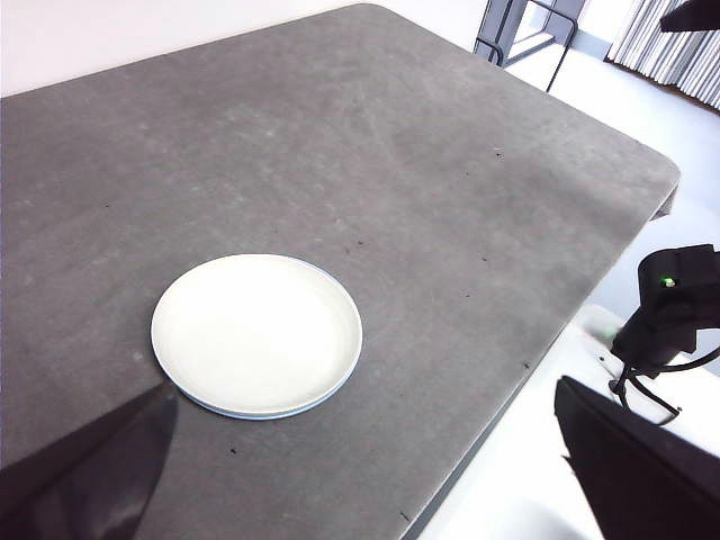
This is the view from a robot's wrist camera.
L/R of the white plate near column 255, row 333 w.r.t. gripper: left
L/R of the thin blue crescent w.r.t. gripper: left
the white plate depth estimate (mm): 535
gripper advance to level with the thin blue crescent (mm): 328
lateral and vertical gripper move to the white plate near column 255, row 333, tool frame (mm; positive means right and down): (-119, 178)
